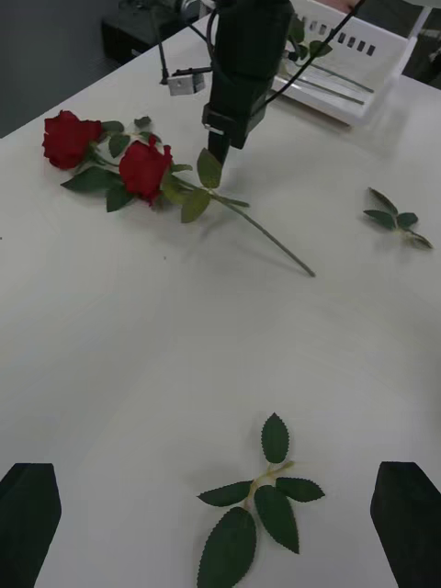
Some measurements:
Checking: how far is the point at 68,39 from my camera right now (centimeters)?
212.9 cm.

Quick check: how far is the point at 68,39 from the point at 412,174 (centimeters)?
231.2 cm.

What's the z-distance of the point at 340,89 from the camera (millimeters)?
820 mm.

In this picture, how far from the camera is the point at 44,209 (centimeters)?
48.4 cm.

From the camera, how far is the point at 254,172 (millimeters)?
610 mm.

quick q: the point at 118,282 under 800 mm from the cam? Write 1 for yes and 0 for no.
1

